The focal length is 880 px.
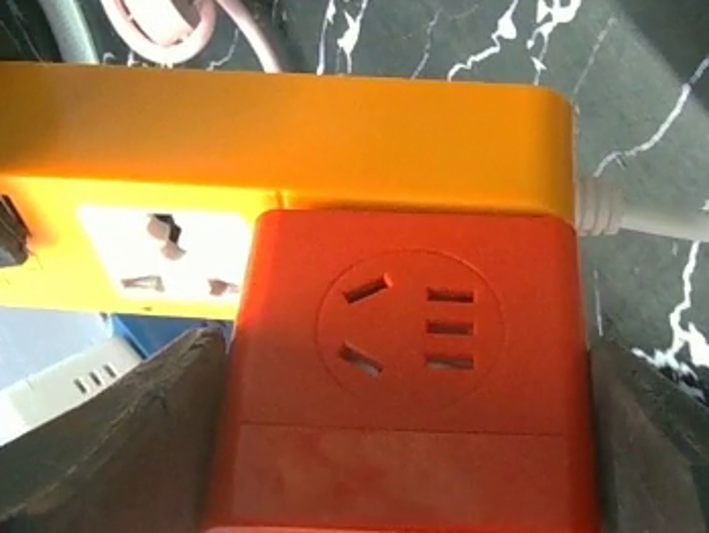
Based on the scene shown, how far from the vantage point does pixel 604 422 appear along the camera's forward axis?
12.9 cm

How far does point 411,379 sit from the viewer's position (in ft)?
0.44

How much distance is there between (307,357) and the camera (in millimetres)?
139

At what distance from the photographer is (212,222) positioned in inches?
6.58

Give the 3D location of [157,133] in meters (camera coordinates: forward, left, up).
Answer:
(0.168, 0.037, 0.025)

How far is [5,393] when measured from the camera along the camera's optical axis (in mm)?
352

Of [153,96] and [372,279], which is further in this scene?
[153,96]

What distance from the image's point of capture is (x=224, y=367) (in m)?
0.14

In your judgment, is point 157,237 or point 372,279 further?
point 157,237

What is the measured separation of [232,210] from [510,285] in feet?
0.18

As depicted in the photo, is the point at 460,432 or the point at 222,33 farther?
the point at 222,33

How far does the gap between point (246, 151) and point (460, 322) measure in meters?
0.05

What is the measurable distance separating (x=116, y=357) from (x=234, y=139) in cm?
22.6

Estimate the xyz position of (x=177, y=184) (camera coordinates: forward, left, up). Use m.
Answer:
(0.161, 0.032, 0.015)

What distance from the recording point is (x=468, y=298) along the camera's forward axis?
0.14m

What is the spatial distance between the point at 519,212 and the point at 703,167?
0.10 metres

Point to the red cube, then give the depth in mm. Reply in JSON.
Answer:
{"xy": [411, 332], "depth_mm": 139}

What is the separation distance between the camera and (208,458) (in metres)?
0.14
